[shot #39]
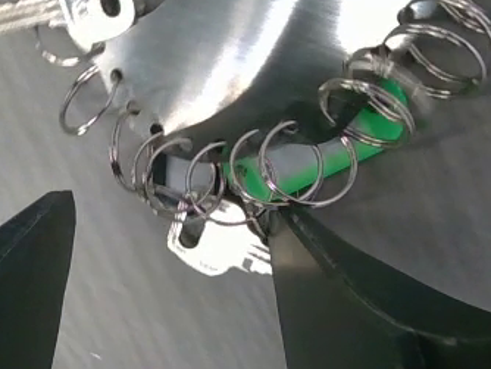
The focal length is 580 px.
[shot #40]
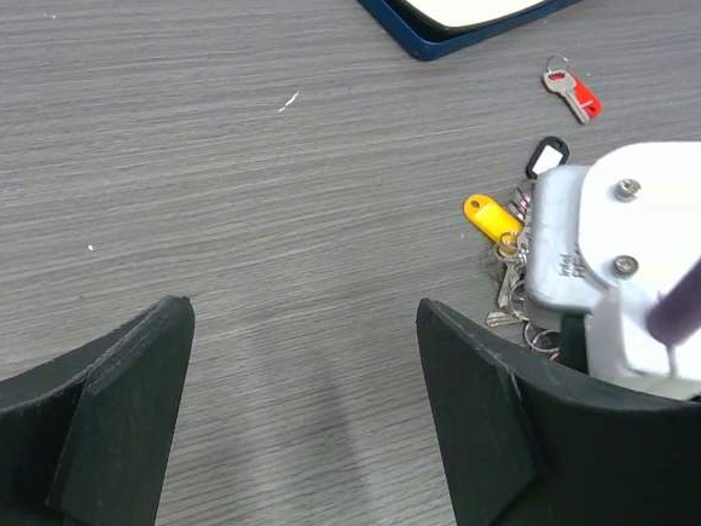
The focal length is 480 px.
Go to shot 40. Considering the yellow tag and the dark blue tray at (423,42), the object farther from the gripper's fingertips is the dark blue tray.
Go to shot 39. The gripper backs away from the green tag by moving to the left.
